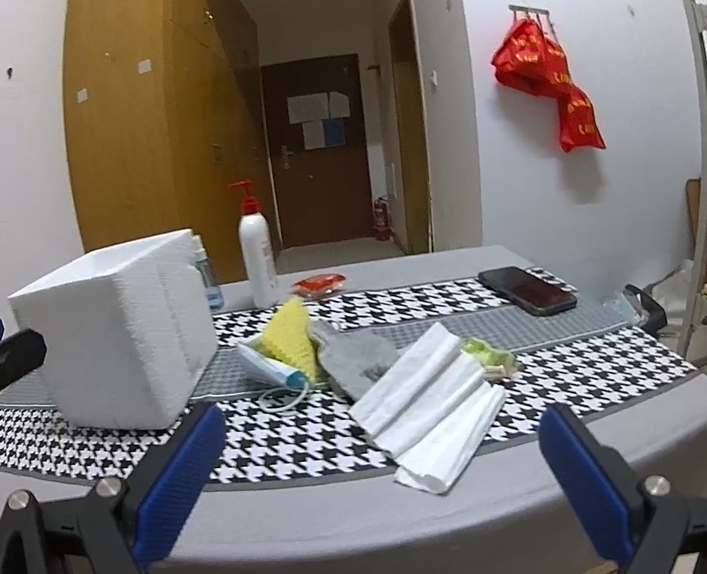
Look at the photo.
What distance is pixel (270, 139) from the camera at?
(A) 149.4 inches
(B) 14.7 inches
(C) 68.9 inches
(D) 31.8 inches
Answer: A
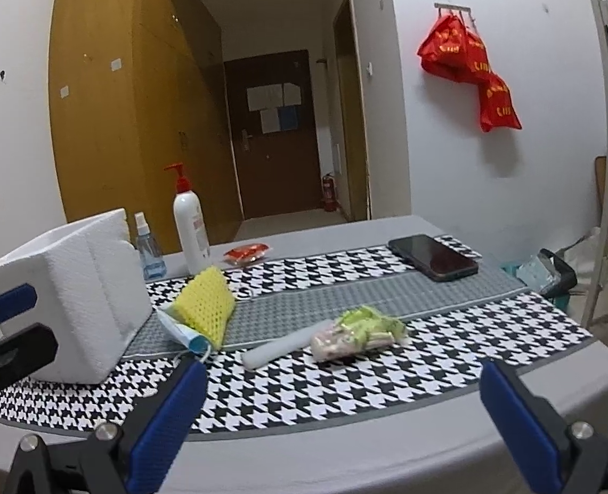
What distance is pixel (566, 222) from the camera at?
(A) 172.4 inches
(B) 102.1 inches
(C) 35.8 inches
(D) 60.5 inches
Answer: D
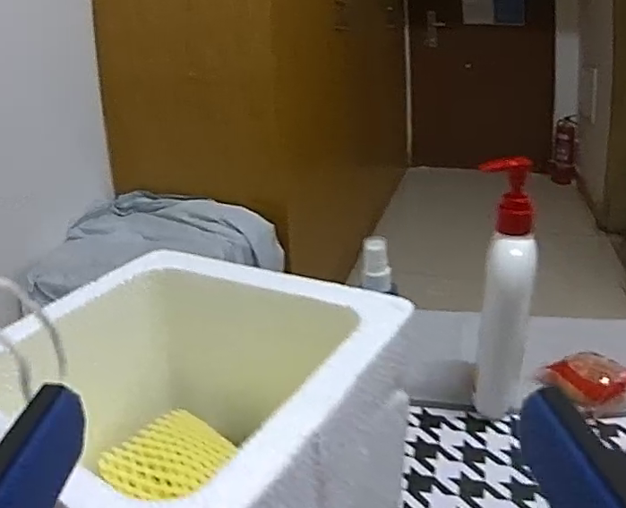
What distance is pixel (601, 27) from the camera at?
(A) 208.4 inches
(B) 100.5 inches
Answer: B
